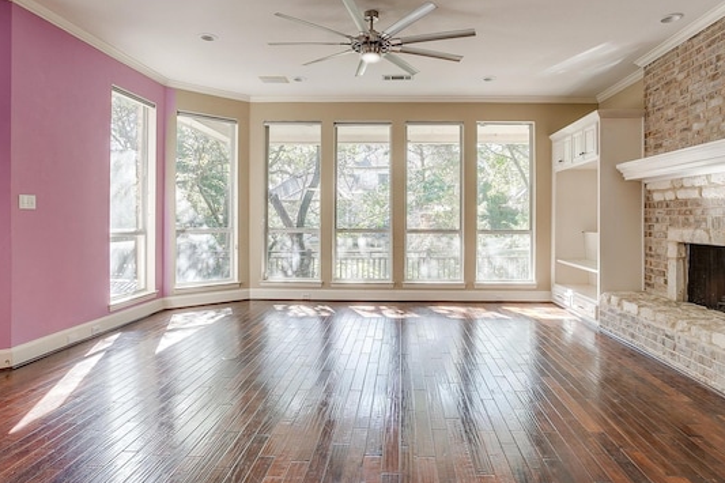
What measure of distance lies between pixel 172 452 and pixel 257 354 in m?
1.73

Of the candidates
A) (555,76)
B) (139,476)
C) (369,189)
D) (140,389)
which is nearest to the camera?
(139,476)

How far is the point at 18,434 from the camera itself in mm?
2580

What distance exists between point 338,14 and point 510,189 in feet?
13.2

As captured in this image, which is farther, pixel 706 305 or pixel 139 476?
pixel 706 305

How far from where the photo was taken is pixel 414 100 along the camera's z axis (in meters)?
6.70

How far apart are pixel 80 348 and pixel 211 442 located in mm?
2579

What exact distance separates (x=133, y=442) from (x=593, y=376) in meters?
3.41

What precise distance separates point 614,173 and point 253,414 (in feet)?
15.6

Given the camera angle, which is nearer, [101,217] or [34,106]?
[34,106]

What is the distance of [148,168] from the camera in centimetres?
581

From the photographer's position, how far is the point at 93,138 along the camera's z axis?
4.64 meters

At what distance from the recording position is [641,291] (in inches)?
203

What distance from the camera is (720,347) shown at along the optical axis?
10.9 ft

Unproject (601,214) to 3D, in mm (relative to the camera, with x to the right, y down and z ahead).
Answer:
(2834, -328, 5233)

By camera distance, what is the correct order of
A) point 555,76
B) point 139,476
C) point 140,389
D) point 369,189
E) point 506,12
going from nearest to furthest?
1. point 139,476
2. point 140,389
3. point 506,12
4. point 555,76
5. point 369,189

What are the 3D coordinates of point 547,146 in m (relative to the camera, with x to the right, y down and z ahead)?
(2.82, -1.46, 6.68)

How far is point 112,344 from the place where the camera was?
442 cm

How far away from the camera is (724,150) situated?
3.46m

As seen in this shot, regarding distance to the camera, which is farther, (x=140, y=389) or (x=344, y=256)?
(x=344, y=256)

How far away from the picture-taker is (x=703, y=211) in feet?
13.7

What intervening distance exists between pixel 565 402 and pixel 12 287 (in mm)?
4452

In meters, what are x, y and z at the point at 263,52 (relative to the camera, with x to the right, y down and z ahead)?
(-1.13, -2.15, 4.87)
